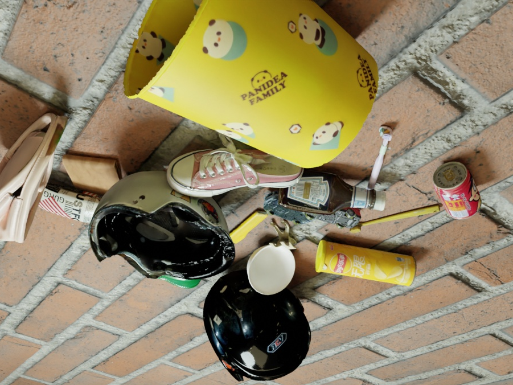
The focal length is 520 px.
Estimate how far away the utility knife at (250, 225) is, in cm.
113.1
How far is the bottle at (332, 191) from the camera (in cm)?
96.4
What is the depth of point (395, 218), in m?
1.050
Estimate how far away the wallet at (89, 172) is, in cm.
103.4
